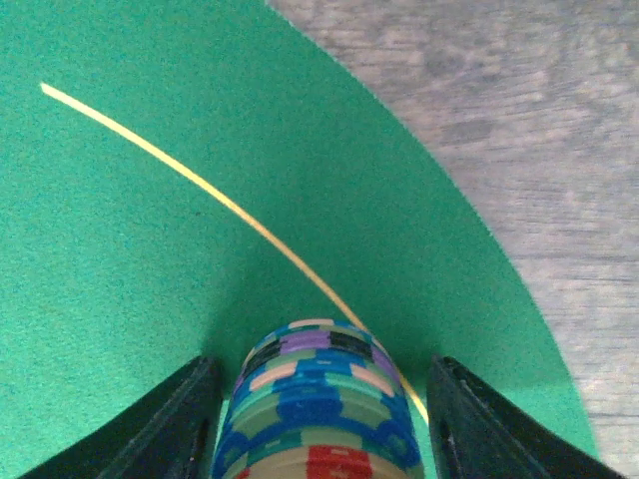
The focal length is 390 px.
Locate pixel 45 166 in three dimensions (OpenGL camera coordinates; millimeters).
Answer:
(-60, 16, -85)

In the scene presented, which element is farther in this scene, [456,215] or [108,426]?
[456,215]

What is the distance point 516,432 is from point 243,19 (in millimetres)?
91

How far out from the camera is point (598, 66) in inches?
3.28

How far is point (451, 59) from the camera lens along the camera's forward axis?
8.3 cm

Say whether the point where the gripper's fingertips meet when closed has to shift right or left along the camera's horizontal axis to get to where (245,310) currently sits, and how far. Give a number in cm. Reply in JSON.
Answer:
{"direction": "left", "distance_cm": 1.9}

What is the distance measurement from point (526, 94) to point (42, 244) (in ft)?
0.374

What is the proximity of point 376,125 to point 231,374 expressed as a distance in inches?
2.70

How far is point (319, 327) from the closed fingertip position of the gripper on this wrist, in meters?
0.015

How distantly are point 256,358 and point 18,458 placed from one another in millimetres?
73

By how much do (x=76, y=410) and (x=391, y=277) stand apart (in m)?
0.087

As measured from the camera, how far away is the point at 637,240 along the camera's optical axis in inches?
3.63

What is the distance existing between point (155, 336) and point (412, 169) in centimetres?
7.3

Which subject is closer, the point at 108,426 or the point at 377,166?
the point at 108,426

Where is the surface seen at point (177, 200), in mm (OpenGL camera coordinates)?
(-31, 9, -87)

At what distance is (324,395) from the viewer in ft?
0.226

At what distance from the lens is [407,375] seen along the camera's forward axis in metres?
0.097

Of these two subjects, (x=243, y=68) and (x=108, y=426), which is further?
(x=243, y=68)

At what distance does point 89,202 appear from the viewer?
0.285 ft

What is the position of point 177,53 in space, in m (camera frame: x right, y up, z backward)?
(-0.029, 0.039, -0.081)

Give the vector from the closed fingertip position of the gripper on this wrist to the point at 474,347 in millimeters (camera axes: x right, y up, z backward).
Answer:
(38, 7, -1)

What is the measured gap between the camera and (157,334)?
9.4cm

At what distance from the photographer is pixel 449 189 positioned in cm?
8.8

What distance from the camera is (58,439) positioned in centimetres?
10.0
